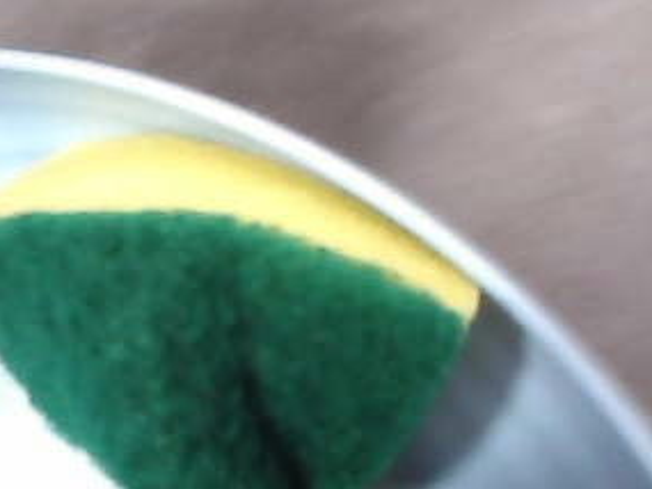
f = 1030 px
depth reading for the point at 149,190 - 6.2 inches.
d(the point at 161,476, the point at 65,252) - 1.2 inches.
the point at 161,476 depth estimate - 4.4 inches.
the point at 630,266 depth estimate - 12.0 inches.
the point at 129,51 or the point at 65,252 in front - The point at 65,252.
